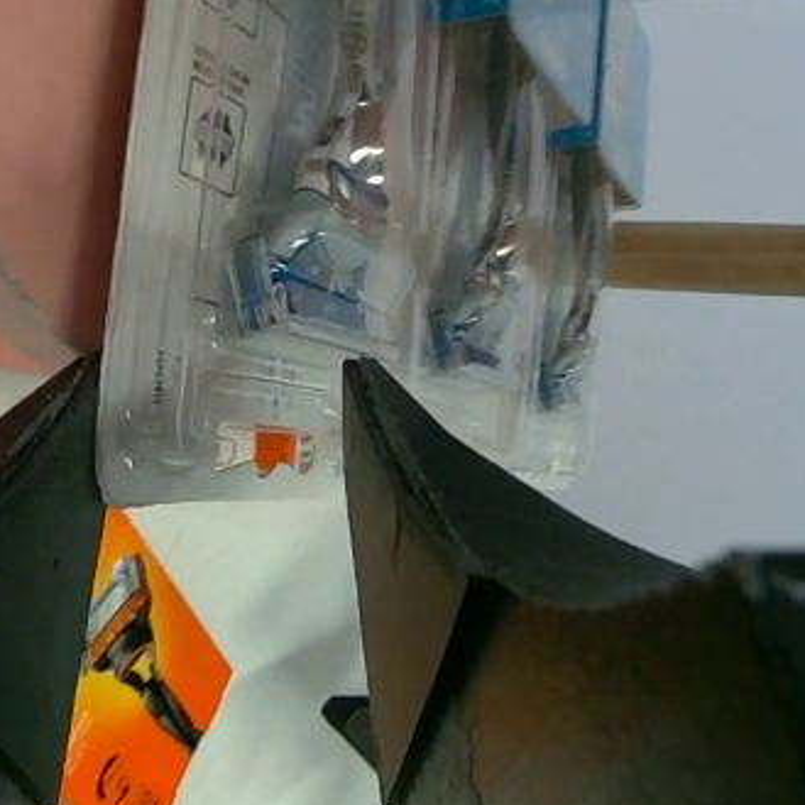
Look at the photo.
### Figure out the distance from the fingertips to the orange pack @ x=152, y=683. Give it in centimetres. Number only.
34.4

